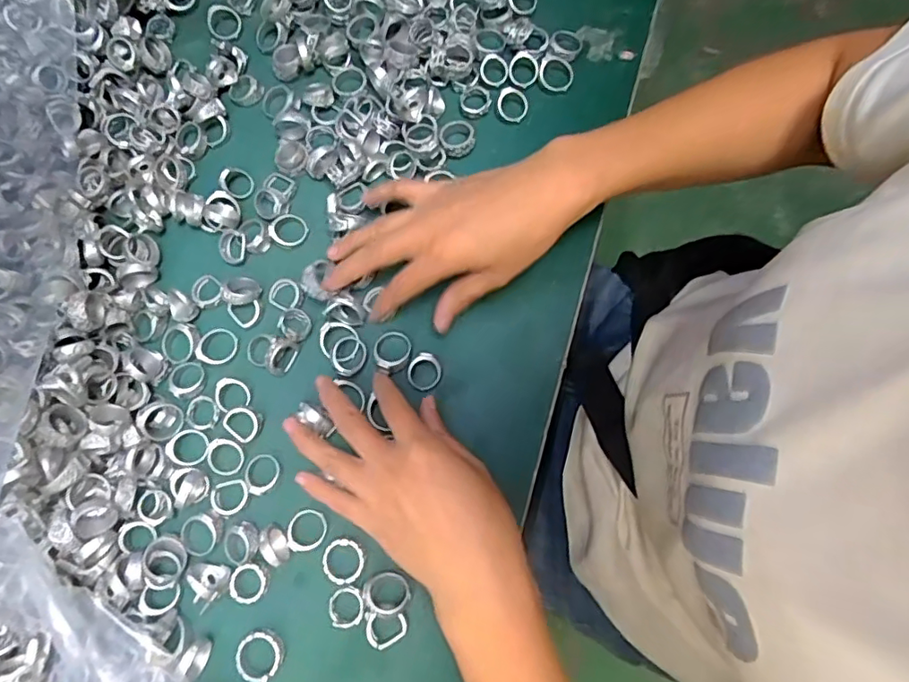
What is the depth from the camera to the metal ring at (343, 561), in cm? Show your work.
Edges: (343, 537), (343, 585)
Actual span parallel to the image plane: about 2.9 cm
Span in pixels = 585 - 537 = 48 px
Focal length: about 560 px
Depth = focal length * actual span / span in pixels = 560 * 2.9 / 48 = 33.8 cm
